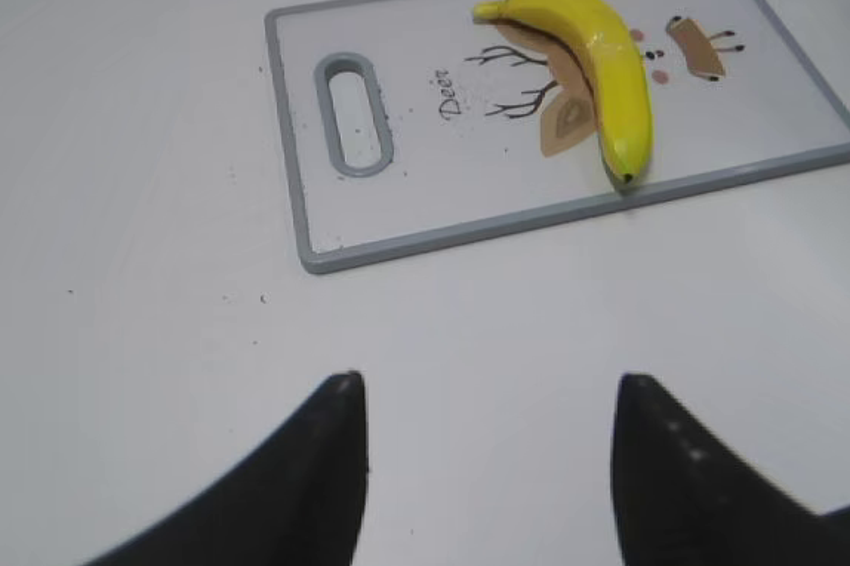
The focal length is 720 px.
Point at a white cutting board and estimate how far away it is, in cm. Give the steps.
Location: (468, 175)
Edge pixels: (284, 143), (808, 62)
Size in pixels = √((808 - 284)² + (143 - 62)²) = 530 px
True size ≈ 35.0 cm
Distance from the camera = focal length · true size / size in pixels = 720 · 35.0 / 530 = 47.5 cm
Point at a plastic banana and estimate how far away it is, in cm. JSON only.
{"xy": [557, 8], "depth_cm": 48.1}
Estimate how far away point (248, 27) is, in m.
0.514
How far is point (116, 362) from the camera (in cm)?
37.3
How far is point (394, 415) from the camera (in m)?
0.360
